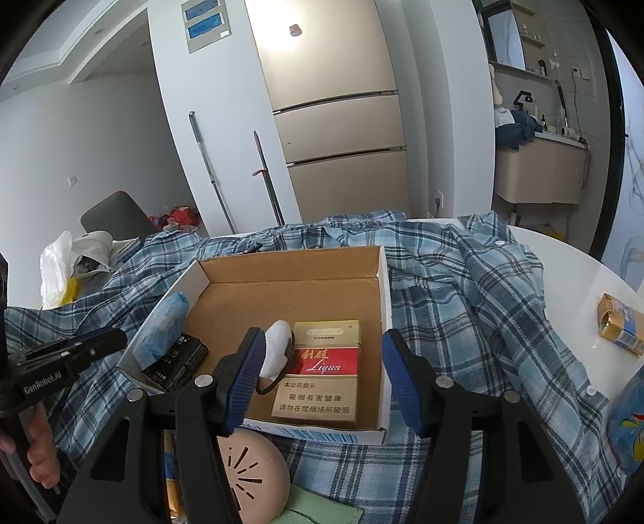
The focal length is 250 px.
Depth reading at the plush toy at 276,349 in millimeters? Roughly is fine. Just the number. 163
Estimate depth: the point at 514,197. In millimeters, please. Roughly is fine. Just the number. 1012
Tell me the distance from the viewpoint to the point at 153,238. In millimeters, please. Roughly is fine. Just the number. 420
What depth does the camera see the point at 288,205 at in millimeters? Roughly is fine. Just the number. 1658
Find the depth of the point at 451,88. In millimeters, please. Roughly is fine. Just the number. 763
